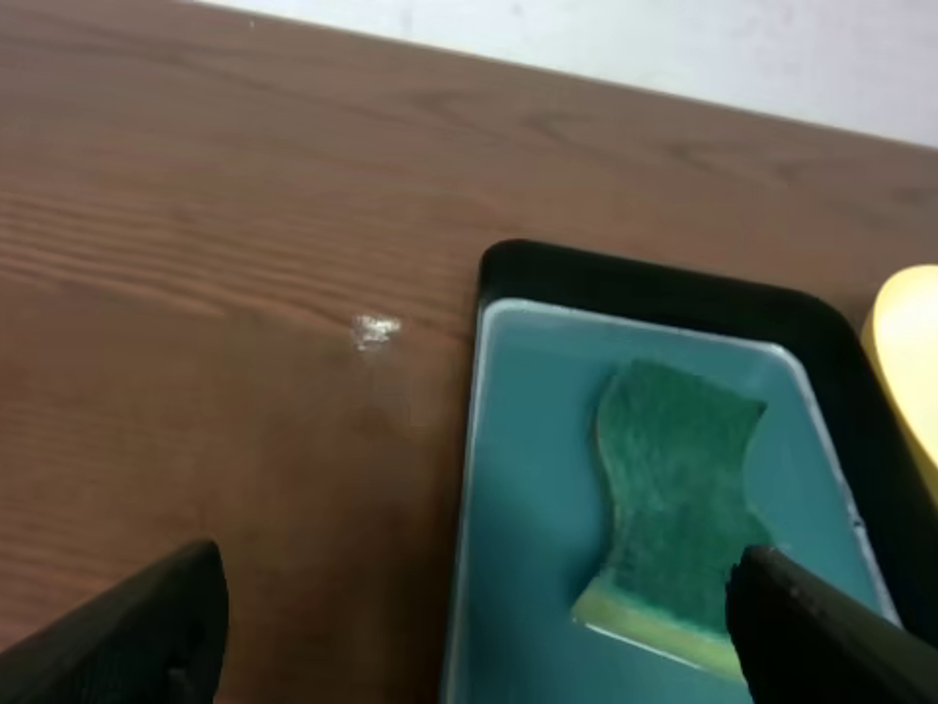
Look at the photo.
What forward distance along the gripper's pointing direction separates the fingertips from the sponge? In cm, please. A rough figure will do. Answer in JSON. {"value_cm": 12}
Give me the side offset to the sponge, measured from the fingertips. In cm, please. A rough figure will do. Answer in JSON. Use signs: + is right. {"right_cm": 8}
